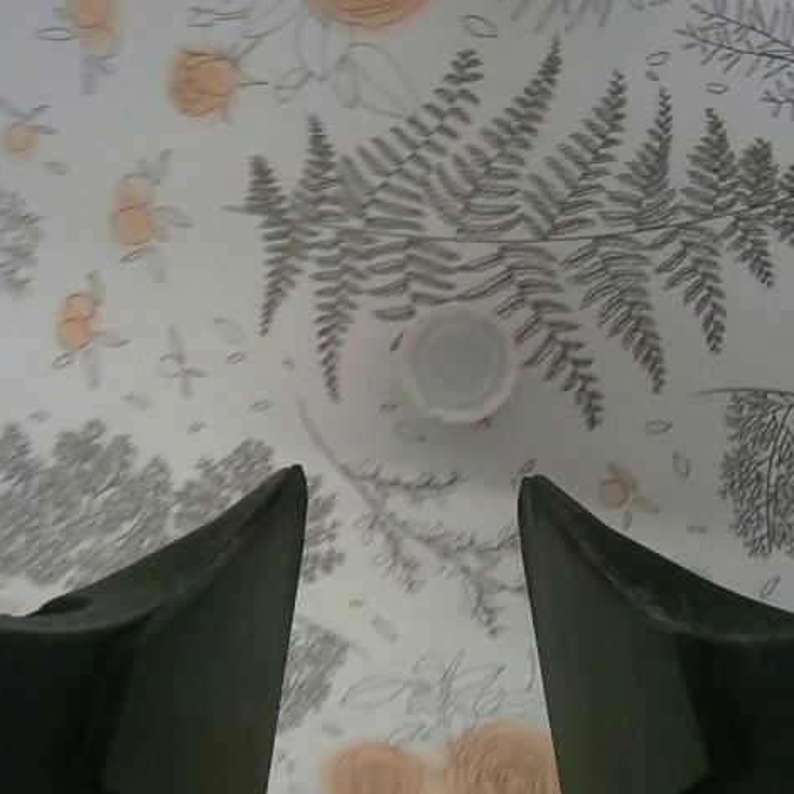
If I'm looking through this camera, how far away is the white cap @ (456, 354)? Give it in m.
0.18 m

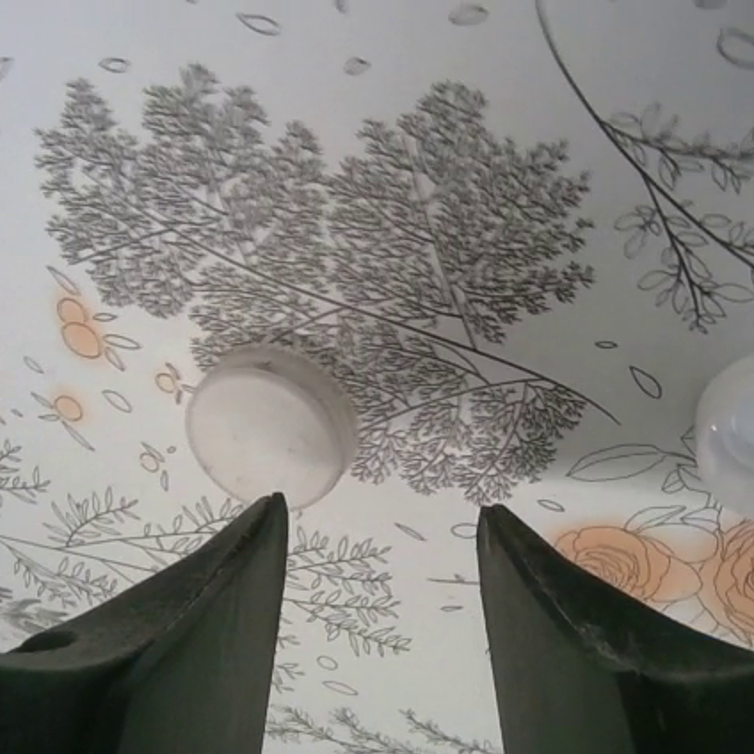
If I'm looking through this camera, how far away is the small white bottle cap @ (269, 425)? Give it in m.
0.17 m

